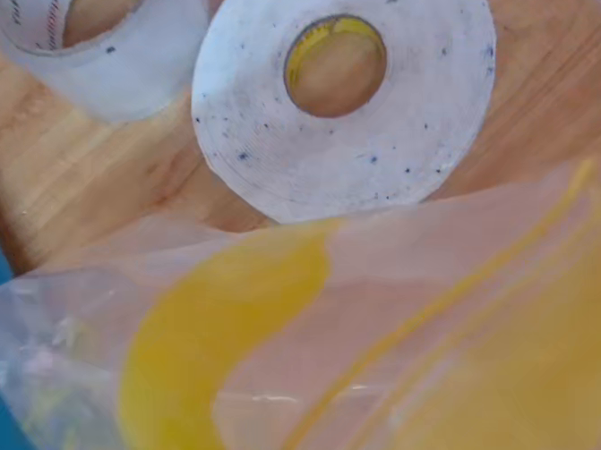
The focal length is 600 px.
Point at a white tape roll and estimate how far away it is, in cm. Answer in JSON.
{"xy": [344, 67], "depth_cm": 25.0}
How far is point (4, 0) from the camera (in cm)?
26.1
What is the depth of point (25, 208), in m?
0.282
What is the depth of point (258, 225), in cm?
24.5
